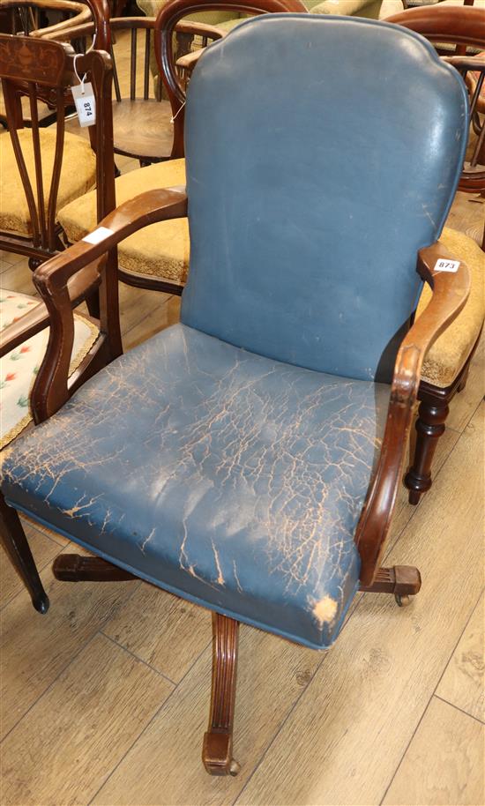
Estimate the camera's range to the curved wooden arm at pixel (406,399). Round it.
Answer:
1.2 m
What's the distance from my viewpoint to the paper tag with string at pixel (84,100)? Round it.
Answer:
1.5 m
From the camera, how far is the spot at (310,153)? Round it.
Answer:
1.4 m
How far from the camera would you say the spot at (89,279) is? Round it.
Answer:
1.5 m
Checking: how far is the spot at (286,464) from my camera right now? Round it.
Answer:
1.3 m
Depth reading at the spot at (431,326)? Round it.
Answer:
1.2 m
